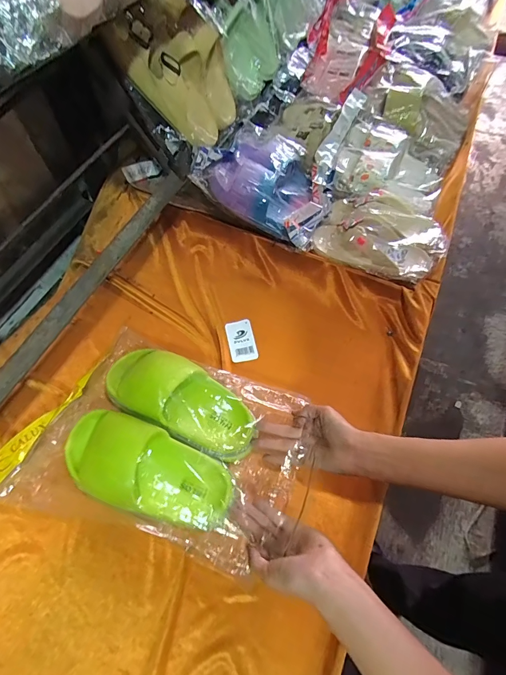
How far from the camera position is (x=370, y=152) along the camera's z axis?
73.3cm

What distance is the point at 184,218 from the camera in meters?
0.69

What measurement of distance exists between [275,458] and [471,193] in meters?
1.92

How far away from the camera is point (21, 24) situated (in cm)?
30.0

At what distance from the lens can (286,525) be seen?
39.5cm

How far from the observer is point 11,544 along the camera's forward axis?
0.44 meters

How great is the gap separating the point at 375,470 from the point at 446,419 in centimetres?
100.1

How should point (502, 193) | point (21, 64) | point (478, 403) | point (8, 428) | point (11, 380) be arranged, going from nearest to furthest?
point (21, 64)
point (11, 380)
point (8, 428)
point (478, 403)
point (502, 193)

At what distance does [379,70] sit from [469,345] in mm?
1010

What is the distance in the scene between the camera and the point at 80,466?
17.41 inches

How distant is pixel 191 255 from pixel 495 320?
132.0 centimetres

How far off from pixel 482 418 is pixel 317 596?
114.5cm

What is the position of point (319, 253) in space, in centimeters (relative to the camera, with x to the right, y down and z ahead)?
(12.3, -15.4, 64.1)

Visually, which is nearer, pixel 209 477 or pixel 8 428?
pixel 209 477

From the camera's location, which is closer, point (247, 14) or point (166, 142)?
point (166, 142)

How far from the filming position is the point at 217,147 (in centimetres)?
65.2

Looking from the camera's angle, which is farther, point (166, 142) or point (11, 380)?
point (166, 142)

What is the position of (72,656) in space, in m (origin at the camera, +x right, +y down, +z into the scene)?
(-0.200, 0.354, 0.386)

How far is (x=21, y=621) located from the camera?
0.40 meters

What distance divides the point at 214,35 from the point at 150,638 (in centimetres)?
85.6

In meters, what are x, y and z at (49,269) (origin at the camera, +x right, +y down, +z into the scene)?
(-0.462, -0.155, 0.789)

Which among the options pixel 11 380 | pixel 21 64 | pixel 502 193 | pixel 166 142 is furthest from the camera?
pixel 502 193

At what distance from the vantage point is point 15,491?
424 mm
